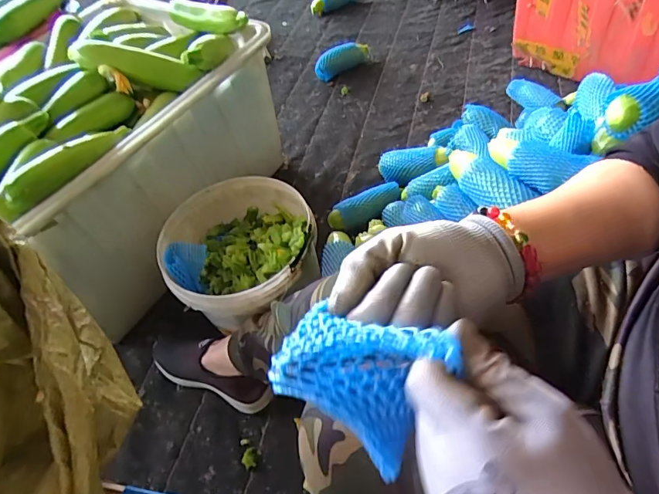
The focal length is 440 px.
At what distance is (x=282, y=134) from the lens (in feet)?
4.125

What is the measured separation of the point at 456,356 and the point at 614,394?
0.732ft

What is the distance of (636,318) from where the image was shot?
363 millimetres

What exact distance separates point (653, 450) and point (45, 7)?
1.447m

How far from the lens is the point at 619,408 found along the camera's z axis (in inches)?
13.07

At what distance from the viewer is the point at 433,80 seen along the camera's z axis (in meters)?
1.341

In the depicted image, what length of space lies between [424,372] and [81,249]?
0.744 meters

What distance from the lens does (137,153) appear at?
77.6 centimetres

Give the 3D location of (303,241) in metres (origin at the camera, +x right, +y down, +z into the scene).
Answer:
(-0.041, -0.008, 0.720)

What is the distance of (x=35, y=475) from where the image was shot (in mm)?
408

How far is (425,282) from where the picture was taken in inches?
10.22

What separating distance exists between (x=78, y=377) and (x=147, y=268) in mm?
539

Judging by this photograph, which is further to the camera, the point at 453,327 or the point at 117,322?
the point at 117,322

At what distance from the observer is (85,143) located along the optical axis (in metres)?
0.734

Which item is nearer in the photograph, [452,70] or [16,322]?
[16,322]

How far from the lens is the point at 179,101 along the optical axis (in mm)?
818

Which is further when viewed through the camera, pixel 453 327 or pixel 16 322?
pixel 16 322

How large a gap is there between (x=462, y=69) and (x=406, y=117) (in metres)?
0.296

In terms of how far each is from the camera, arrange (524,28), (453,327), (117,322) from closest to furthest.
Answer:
1. (453,327)
2. (117,322)
3. (524,28)

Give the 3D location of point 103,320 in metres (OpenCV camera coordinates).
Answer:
(-0.440, 0.145, 0.905)

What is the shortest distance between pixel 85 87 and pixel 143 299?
41.4cm

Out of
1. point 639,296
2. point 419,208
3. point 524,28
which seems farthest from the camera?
point 524,28

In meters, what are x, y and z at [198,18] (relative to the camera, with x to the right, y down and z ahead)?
(-0.279, -0.490, 0.973)
